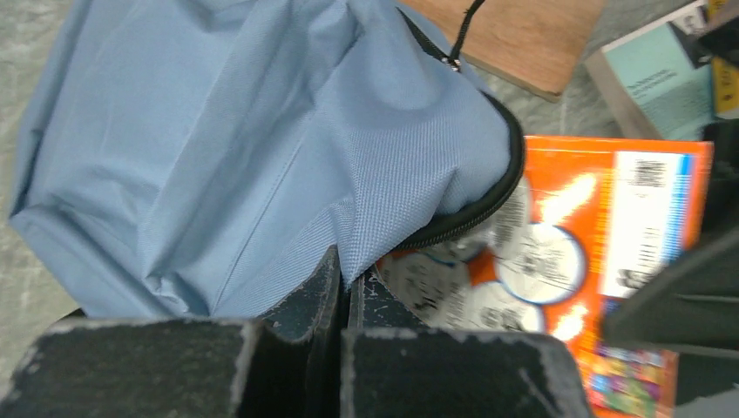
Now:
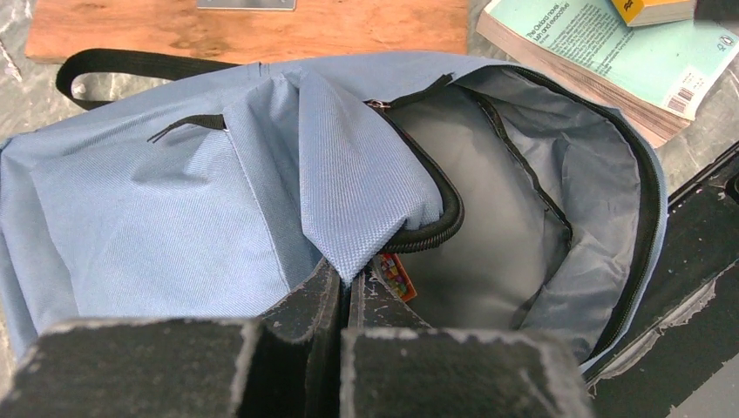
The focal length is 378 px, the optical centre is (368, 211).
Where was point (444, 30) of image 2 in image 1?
[556, 51]
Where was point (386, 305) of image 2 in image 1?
on the gripper
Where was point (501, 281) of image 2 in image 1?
hidden
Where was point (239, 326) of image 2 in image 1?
on the gripper
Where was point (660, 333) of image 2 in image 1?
hidden
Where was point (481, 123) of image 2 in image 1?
hidden
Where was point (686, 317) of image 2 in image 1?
hidden
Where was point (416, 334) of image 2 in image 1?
on the gripper
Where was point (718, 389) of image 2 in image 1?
out of view
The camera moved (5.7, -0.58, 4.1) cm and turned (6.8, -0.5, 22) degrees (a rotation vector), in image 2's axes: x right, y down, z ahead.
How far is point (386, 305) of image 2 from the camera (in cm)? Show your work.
Same point in image 1: it moves with the camera, so can't triangulate
Depth ~ 8.8 cm
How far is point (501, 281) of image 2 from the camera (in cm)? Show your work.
Same point in image 1: hidden, so can't triangulate
Depth ~ 29.4 cm
